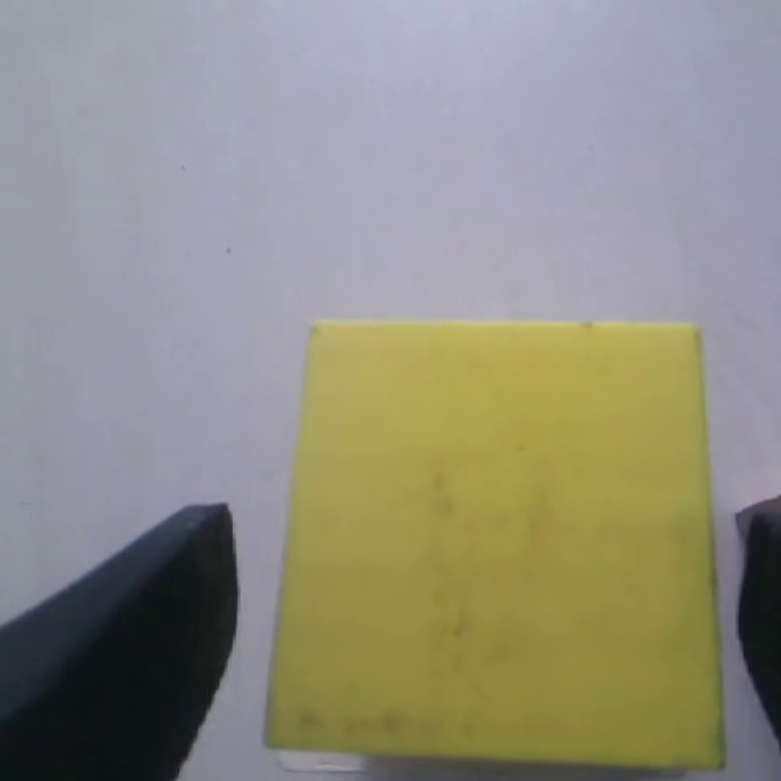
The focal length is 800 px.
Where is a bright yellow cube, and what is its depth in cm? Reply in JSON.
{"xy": [498, 578], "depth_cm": 10.9}
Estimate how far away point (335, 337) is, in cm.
12.1
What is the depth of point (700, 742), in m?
0.102
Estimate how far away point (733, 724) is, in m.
0.230
